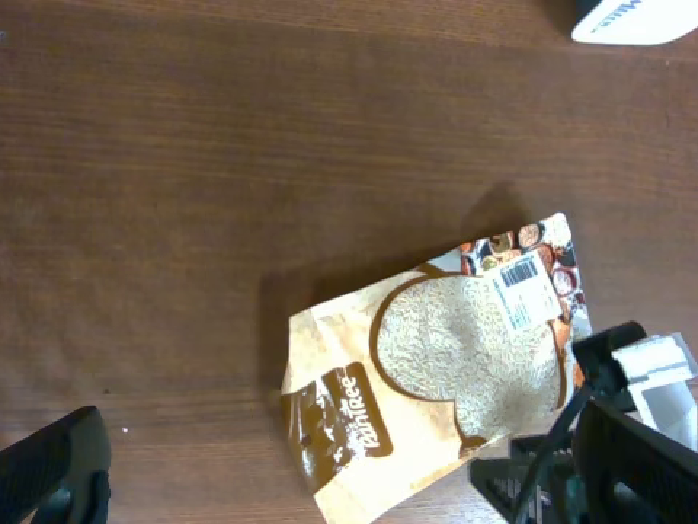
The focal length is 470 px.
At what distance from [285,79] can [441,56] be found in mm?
111

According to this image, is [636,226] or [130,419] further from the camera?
[636,226]

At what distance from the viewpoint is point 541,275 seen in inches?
13.17

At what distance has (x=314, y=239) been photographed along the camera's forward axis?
12.78 inches

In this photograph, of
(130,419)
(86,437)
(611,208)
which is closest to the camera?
(86,437)

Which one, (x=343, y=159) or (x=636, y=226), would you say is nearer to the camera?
(x=343, y=159)

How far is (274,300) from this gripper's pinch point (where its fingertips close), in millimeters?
232

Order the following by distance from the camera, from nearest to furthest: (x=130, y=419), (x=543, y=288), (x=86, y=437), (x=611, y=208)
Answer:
(x=86, y=437), (x=130, y=419), (x=543, y=288), (x=611, y=208)

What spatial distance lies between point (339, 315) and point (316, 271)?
3.7cm

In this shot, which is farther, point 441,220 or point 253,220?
point 441,220

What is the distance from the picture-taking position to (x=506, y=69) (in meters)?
0.341

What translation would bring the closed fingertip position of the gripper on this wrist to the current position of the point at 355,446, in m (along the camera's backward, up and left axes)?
(-0.219, -0.089, -0.006)

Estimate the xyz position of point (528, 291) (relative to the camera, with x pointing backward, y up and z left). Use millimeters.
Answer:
(-335, -21, -127)

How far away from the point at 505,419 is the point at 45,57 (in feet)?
1.261

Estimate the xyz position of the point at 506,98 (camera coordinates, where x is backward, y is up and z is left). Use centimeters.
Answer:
(-34.2, 11.9, -11.4)

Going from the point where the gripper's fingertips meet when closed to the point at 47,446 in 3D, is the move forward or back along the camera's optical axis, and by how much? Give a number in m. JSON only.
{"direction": "back", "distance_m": 0.020}

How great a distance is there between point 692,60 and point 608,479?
0.408m

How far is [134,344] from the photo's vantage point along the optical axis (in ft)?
1.013

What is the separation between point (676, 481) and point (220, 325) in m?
0.283

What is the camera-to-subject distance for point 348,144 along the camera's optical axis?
325 mm

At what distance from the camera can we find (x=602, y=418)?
0.288ft

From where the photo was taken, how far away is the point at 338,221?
1.072 ft

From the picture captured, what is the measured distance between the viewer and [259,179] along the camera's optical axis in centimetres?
31.6

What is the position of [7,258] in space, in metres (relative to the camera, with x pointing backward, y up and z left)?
(-0.293, 0.002, 0.215)

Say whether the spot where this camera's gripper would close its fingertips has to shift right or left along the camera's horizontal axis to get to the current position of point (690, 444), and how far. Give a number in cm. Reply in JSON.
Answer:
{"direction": "right", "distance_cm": 17.7}

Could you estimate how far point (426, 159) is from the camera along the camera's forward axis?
1.099 feet

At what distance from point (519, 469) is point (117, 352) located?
26.1 cm
